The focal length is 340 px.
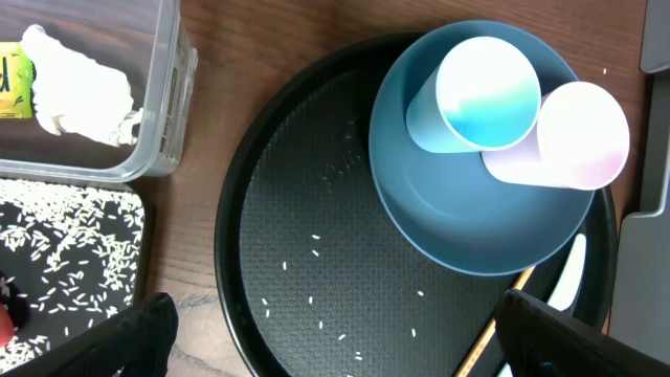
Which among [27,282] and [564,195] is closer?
[27,282]

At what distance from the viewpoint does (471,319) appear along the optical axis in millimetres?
307

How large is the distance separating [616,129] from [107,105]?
0.361 m

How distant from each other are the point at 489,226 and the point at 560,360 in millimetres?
250

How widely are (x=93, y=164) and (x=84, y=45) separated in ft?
0.309

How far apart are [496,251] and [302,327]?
174 mm

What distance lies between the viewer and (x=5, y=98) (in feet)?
0.794

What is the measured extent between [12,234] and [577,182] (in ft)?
1.329

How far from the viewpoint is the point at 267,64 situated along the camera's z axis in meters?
0.288

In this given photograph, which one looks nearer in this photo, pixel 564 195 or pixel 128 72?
pixel 128 72

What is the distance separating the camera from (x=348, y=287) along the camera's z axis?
28.7 centimetres

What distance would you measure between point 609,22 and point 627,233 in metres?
0.220

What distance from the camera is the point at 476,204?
309 mm

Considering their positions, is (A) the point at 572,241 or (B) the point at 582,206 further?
(A) the point at 572,241

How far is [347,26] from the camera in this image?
0.992 feet

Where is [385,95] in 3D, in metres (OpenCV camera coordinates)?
(0.038, -0.074, 0.268)

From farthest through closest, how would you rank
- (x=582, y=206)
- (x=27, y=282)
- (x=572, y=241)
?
1. (x=572, y=241)
2. (x=582, y=206)
3. (x=27, y=282)

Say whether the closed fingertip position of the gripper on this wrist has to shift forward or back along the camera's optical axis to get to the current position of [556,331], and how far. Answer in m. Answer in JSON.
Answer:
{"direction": "back", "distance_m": 0.023}

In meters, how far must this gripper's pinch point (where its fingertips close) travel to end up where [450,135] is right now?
0.170

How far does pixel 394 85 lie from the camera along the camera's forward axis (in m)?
0.269

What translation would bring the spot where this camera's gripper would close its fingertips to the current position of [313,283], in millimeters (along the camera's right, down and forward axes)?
(-19, 44, 187)

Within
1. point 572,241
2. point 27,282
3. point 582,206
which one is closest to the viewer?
point 27,282

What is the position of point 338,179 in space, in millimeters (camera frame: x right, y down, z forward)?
(1, -8, 291)

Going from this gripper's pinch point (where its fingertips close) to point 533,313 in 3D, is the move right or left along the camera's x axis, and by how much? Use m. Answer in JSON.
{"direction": "right", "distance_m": 0.048}

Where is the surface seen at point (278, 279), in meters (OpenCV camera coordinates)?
(-0.048, 0.073, 0.277)

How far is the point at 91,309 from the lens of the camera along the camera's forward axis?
0.250 metres

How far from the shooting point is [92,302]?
0.250 m
